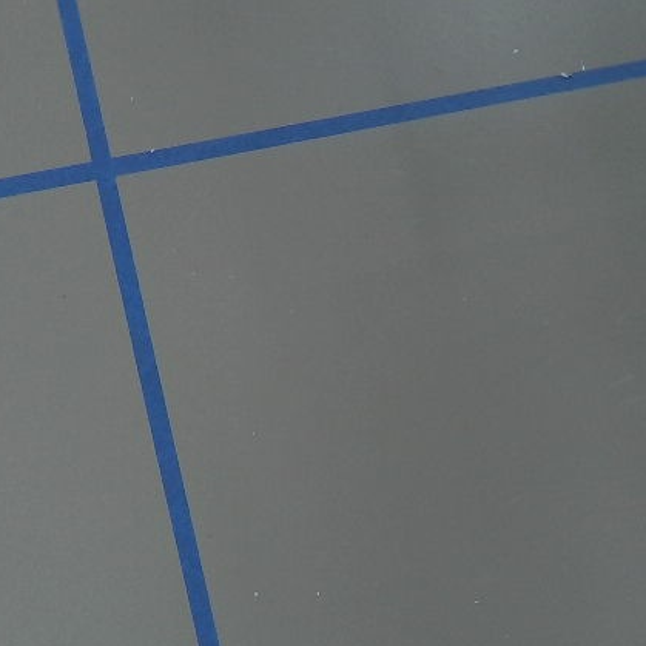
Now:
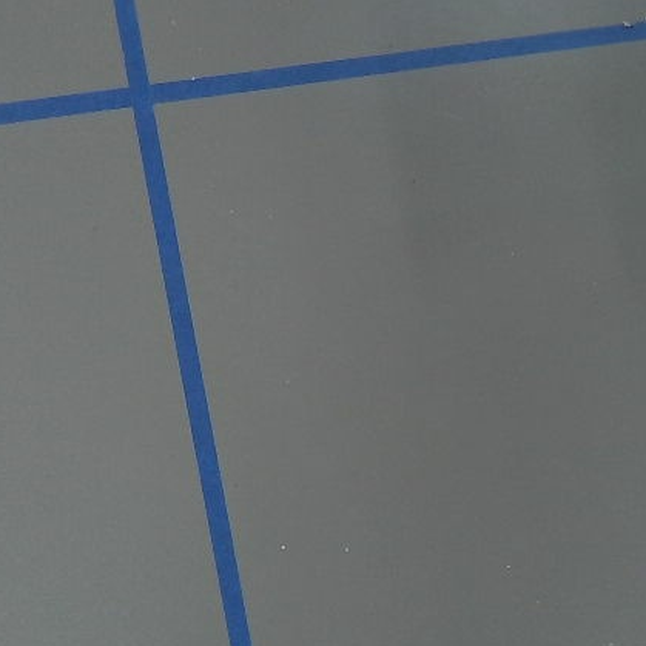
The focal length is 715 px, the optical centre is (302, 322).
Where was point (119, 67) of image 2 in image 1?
[82, 143]
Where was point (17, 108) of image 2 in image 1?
out of view
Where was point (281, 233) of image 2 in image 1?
[242, 291]
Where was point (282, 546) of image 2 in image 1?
[256, 593]
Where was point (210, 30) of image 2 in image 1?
[167, 103]
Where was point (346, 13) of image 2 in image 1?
[295, 80]
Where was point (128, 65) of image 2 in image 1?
[90, 141]
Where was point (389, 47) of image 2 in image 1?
[337, 110]
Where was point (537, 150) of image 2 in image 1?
[484, 199]
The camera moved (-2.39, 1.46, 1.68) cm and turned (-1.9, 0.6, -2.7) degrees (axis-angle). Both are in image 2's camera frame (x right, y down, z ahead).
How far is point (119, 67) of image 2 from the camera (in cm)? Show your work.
In image 1: (82, 143)
Lens distortion: small
Without the rotation = (82, 143) rotated by (1.9, -0.6, 2.7) degrees = (81, 106)
Disparity in y = 106 - 67 = 39 px
Pixels from centre = 106 - 322 = -216 px
Depth = (focal length * move down - pixels from centre * move ahead) / disparity = (715 * 1.46 - (-216) * 1.68) / 39 = (1043.9 - (-362.88)) / 39 = 1406.78 / 39 = 36.1 cm
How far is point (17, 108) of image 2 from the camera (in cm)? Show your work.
In image 1: out of view, so can't triangulate
Depth ~ 34.7 cm
